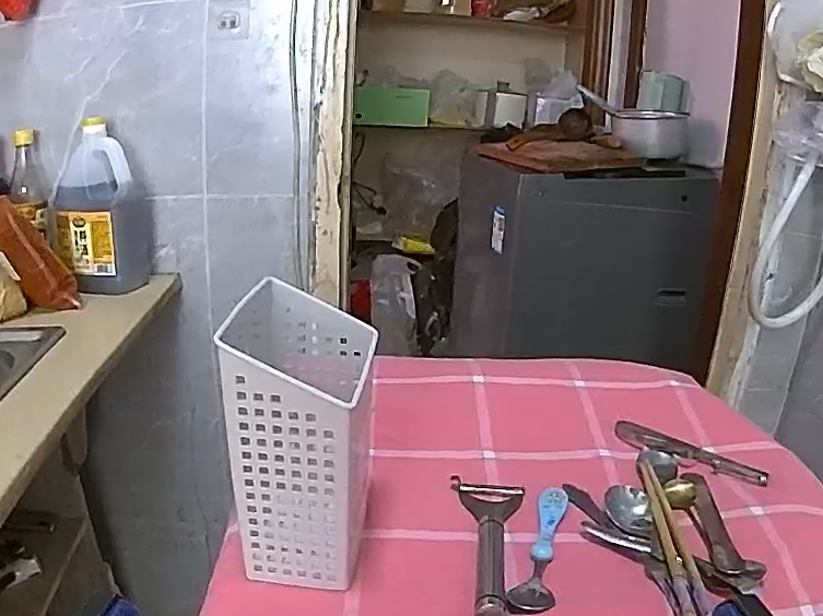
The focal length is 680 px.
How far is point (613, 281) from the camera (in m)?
1.405
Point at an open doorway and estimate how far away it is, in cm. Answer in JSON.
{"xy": [549, 84], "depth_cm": 193.8}
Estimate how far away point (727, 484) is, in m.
0.524
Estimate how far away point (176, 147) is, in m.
0.865
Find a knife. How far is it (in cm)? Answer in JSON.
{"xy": [714, 530], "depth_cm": 45.5}
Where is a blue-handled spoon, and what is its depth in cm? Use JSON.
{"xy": [543, 548], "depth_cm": 45.4}
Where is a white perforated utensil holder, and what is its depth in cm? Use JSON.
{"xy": [300, 436], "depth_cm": 35.9}
